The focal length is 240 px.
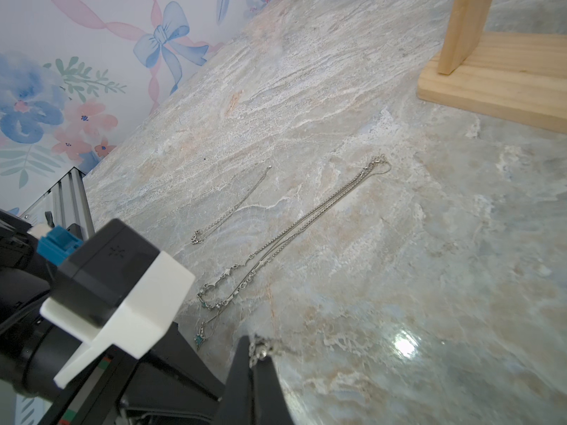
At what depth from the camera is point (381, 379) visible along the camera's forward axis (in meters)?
0.17

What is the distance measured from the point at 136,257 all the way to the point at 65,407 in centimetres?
8.9

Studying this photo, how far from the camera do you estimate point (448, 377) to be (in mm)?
160

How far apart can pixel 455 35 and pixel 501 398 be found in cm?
26.2

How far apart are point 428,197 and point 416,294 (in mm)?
80

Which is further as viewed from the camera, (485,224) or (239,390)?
(485,224)

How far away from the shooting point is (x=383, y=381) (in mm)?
167

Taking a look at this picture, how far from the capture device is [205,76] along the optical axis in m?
0.49

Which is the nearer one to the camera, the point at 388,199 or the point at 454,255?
the point at 454,255

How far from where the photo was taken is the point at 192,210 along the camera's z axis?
1.000ft

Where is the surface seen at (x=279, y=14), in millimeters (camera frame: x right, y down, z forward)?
(-13, -395, 512)

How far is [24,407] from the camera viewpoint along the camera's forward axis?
0.761 ft

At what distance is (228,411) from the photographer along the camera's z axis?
5.9 centimetres

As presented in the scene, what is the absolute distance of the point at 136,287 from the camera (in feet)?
0.28

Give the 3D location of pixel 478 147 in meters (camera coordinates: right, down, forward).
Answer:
(0.166, -0.052, 0.228)

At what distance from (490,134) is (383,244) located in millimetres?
133

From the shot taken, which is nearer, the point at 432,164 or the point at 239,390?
the point at 239,390
